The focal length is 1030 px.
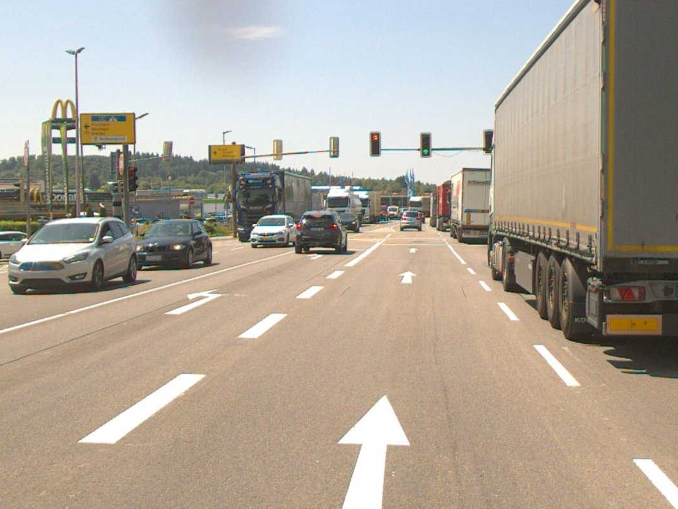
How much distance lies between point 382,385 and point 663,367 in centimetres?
307

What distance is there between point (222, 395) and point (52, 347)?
3620 mm

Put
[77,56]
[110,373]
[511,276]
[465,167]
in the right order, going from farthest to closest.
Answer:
[465,167] > [77,56] > [511,276] > [110,373]

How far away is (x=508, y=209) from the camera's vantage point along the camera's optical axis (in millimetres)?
21181

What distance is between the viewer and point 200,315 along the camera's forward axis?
15652mm

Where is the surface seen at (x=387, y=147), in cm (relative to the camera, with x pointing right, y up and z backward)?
(281, 591, -5991)

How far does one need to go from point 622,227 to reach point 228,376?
4039 millimetres

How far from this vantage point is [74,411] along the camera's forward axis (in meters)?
8.10

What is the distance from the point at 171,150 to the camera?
71570 millimetres

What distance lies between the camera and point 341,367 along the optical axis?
10.7 m

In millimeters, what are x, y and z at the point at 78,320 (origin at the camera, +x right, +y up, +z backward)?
(-3711, -893, -15070)

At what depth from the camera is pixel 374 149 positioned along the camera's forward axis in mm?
59990

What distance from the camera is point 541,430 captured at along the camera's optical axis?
7.54 metres

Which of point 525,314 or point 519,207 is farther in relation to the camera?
point 519,207

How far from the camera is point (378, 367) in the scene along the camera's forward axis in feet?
34.9

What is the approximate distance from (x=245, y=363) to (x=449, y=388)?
94.8 inches

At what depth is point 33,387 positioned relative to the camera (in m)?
9.19

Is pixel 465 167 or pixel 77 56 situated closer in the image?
pixel 77 56

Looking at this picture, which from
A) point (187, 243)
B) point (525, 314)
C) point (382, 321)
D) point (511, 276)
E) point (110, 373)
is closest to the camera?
point (110, 373)

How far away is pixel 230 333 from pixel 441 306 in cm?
533

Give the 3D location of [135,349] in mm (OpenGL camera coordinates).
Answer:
(-2266, -1006, -11801)

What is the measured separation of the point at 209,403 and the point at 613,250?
13.8 ft
